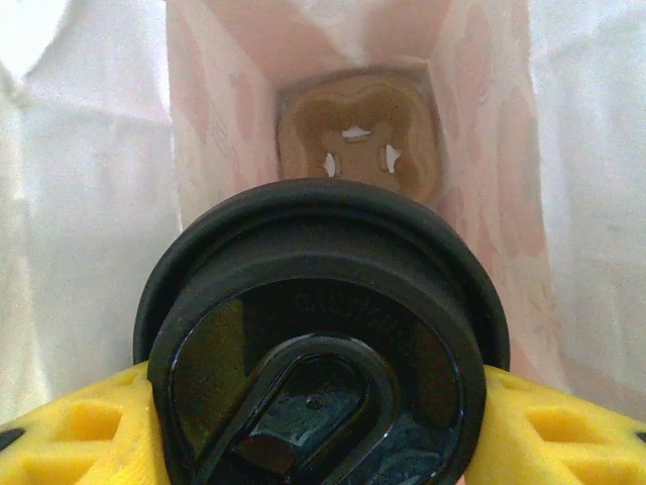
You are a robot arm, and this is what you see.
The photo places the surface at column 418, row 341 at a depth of 3 inches.
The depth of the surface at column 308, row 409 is 3 inches.
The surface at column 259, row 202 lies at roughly 3 inches from the camera.
